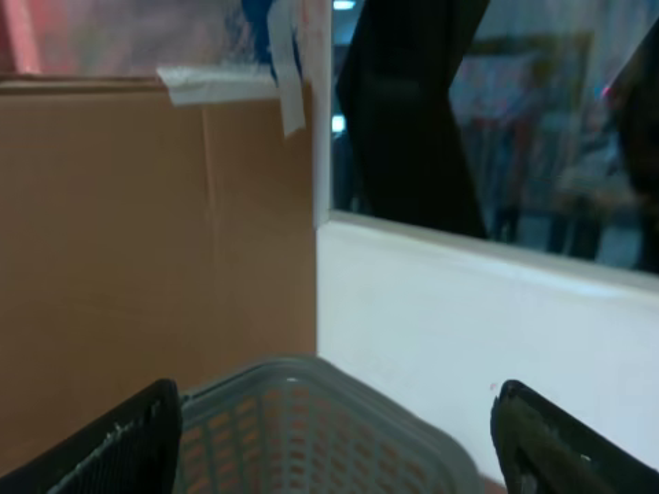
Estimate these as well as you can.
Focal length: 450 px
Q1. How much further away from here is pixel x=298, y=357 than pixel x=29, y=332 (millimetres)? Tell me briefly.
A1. About 89 millimeters.

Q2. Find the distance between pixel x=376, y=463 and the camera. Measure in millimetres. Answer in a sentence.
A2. I'd say 482 millimeters.

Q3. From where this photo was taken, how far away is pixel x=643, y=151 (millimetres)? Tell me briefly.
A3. Close to 520 millimeters.

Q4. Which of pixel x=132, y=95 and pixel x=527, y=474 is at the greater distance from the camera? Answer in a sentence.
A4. Pixel x=132, y=95 lies farther out.

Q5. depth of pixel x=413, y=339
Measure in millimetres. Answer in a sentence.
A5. Pixel x=413, y=339 sits about 739 millimeters away.

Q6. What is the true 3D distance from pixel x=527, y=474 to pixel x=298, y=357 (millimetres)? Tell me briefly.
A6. ~490 millimeters

